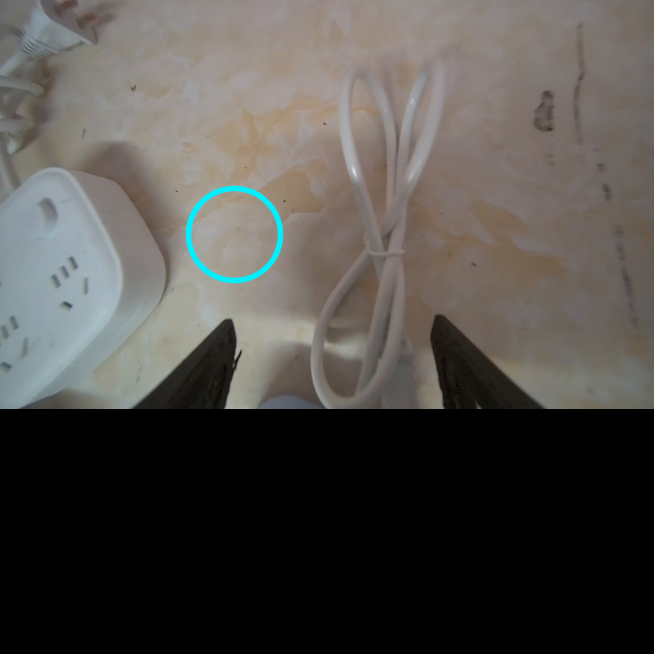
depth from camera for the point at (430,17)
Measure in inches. 5.5 in.
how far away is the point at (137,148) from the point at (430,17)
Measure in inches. 8.2 in
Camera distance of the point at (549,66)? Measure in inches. Its depth is about 4.9 in.
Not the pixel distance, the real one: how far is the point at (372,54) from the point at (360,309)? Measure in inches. Just about 5.5 in.
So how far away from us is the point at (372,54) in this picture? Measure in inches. 5.7 in or so.
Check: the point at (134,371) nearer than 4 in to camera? no
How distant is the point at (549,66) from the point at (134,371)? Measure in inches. It comes to 11.3 in.
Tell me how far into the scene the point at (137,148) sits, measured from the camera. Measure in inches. Estimated at 6.4 in.
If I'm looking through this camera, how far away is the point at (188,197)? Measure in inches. The point at (188,197) sits about 6.0 in away.
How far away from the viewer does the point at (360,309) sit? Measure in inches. Around 4.9 in.
